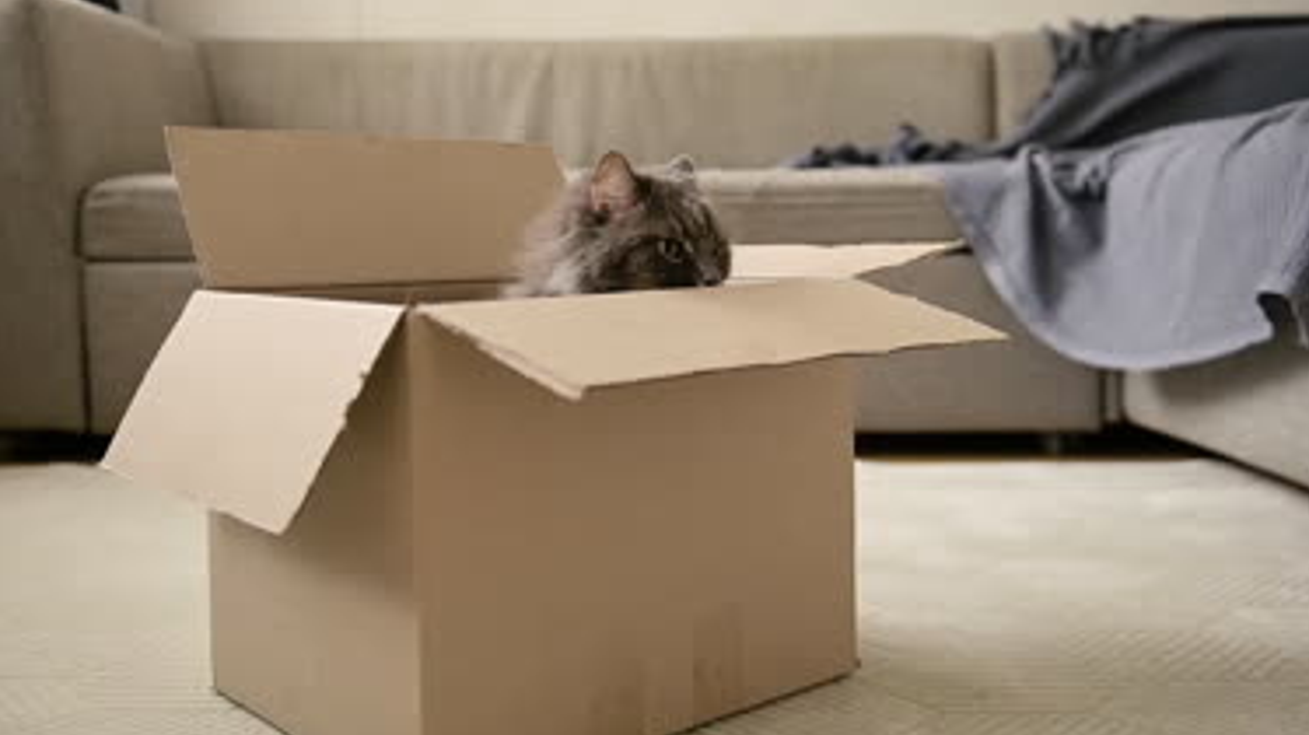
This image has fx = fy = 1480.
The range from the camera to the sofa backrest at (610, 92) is 273.0 centimetres.
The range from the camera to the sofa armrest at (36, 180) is 218.2 centimetres.
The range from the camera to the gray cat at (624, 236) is 135.9 centimetres.
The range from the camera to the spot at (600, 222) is 137.2 centimetres.
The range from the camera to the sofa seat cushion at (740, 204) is 220.5 centimetres.
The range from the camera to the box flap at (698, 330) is 112.4 centimetres.
